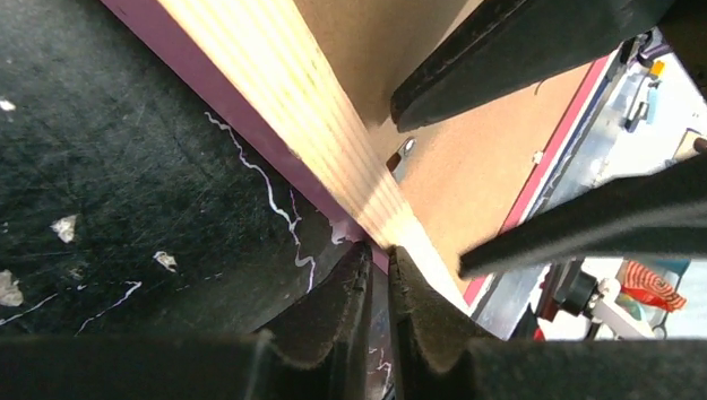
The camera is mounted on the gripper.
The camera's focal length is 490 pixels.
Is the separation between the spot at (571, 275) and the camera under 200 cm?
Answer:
Yes.
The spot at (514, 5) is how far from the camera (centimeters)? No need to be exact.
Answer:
Estimated at 9 cm.
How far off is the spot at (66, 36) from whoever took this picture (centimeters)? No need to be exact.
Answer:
It's about 7 cm away.
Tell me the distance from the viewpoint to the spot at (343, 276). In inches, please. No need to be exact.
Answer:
Looks like 4 in.
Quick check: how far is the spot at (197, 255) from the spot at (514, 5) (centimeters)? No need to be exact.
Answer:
They're about 8 cm apart.
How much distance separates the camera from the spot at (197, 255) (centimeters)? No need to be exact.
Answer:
Close to 11 cm.
